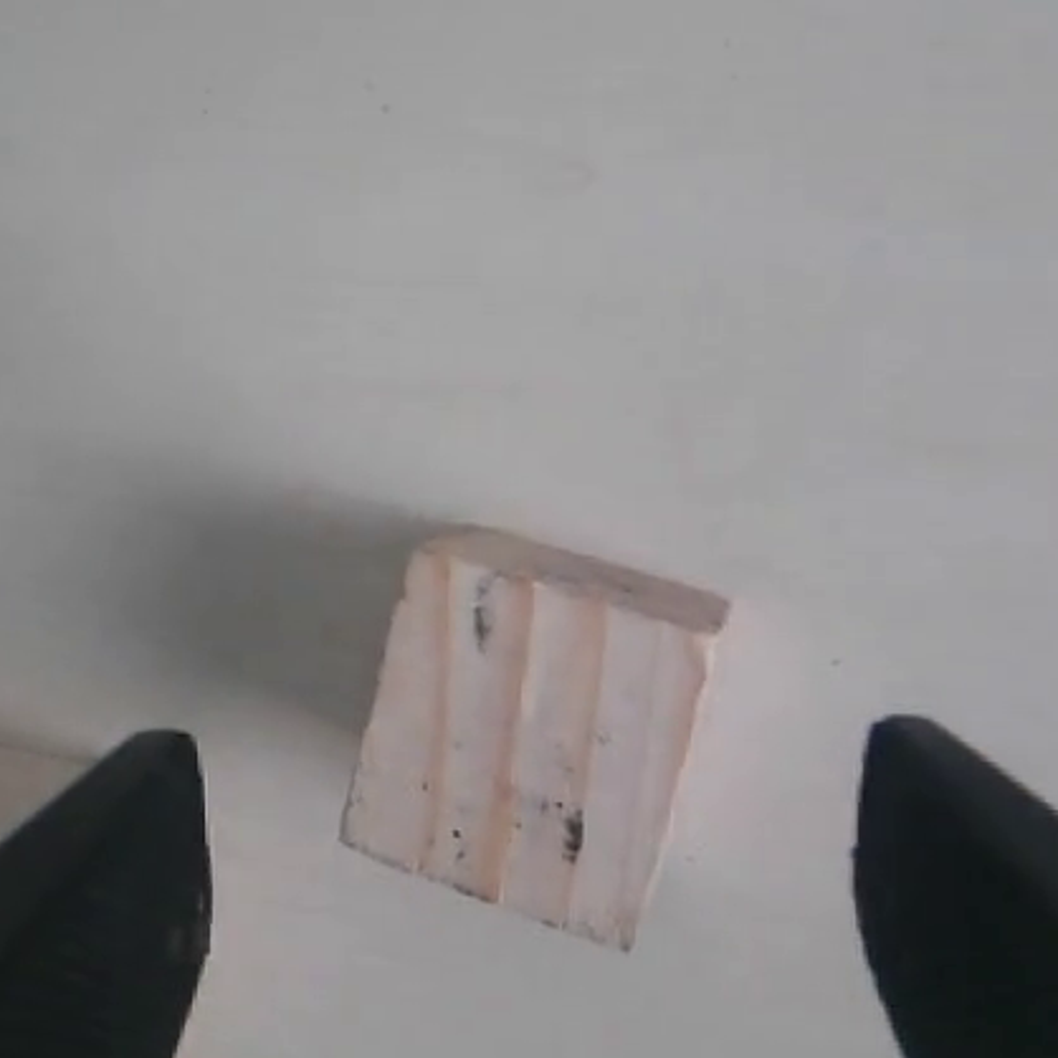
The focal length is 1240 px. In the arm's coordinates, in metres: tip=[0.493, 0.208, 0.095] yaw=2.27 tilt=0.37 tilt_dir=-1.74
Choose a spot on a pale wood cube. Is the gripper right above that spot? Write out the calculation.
Pale wood cube: pixel (525, 753)
Spot straight below the gripper: (630, 661)
Gap right in the picture ≈ -0.016 m
Gap up in the picture ≈ -0.016 m
Picture right, in the arm's axes = (cos(yaw), sin(yaw)) = (cos(2.27), sin(2.27)) = (-0.644, 0.765)
Picture up, in the arm's axes = (-sin(yaw), cos(yaw)) = (-0.765, -0.644)
Move = gap right × picture right + gap up × picture up = -0.016 × (-0.644, 0.765) + (-0.016) × (-0.765, -0.644) = (0.023, -0.002) m
Goal = tip + move = (0.493, 0.208) + (0.023, -0.002) = (0.516, 0.206) m
Length of the move = √(0.023² + (-0.002)²) = 0.023 m
Lined up (within 0.02 m)? 0.023 ≥ 0.02, so no
